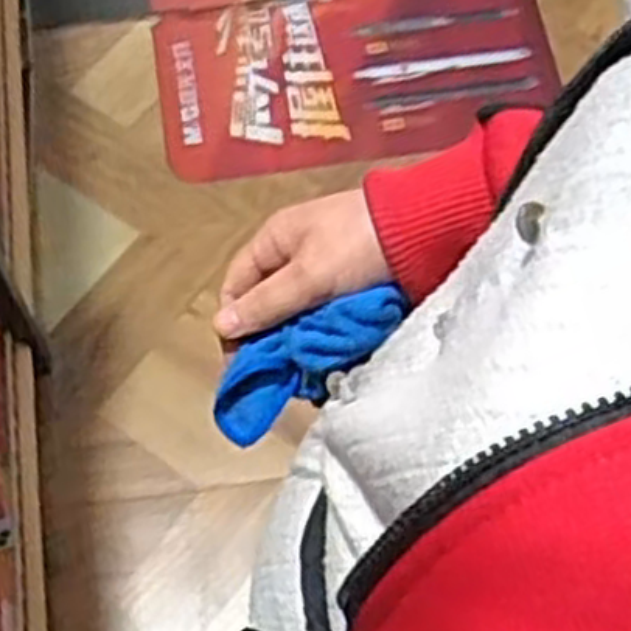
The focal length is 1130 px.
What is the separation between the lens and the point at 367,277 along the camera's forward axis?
20.40 inches

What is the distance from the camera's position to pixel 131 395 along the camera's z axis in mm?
1463

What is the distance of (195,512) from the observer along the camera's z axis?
4.556 ft

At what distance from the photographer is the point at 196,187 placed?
1.60m

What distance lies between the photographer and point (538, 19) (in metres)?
1.73

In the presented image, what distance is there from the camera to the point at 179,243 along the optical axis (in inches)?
60.70

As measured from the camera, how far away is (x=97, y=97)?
1.66m

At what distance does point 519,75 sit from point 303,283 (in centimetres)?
122.7

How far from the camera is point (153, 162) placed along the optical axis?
1.64m

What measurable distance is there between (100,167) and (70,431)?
16.05 inches

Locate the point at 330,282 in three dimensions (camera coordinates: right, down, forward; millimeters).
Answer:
(7, -15, 518)

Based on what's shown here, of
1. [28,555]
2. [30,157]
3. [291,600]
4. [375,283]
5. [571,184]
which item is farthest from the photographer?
[30,157]

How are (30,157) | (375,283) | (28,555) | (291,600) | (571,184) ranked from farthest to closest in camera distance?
(30,157)
(28,555)
(375,283)
(291,600)
(571,184)

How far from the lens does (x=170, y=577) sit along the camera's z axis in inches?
53.14

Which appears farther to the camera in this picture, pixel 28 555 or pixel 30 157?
pixel 30 157

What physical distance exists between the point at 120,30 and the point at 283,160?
32.8 centimetres

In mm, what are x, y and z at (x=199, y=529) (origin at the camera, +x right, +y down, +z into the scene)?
(-143, 264, 1379)

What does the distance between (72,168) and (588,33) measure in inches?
30.87

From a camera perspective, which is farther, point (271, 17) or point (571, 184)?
point (271, 17)

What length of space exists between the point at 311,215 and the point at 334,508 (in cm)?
18.0

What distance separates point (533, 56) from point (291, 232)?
1230 millimetres

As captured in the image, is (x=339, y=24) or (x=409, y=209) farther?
(x=339, y=24)

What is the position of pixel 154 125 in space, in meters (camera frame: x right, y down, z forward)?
(-0.235, -0.278, 1.655)
